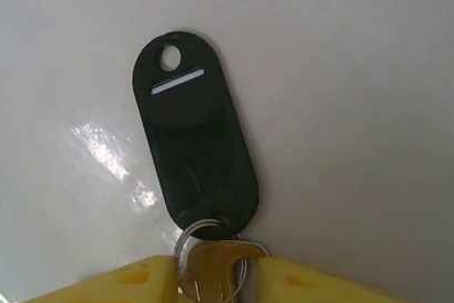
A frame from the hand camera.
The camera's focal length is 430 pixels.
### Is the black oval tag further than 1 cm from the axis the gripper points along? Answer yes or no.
Yes

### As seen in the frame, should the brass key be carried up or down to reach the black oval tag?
Up

